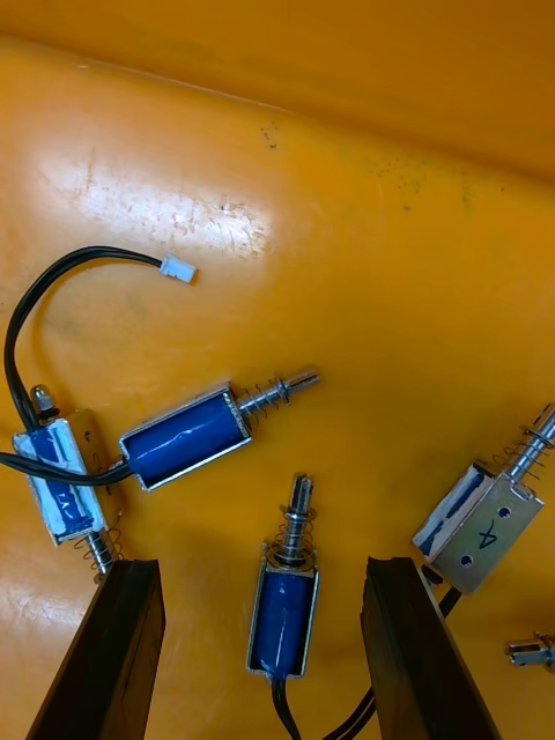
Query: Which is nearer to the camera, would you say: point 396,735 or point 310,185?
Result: The nearer one is point 396,735.
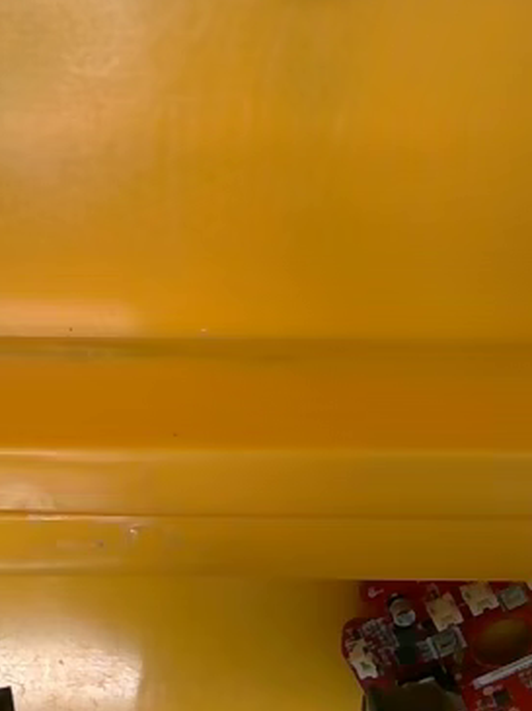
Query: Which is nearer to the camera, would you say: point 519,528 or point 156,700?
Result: The nearer one is point 519,528.
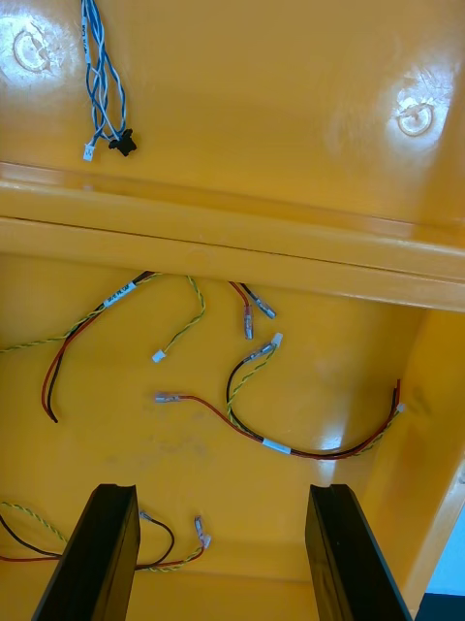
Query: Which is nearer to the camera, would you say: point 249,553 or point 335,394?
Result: The nearer one is point 335,394.
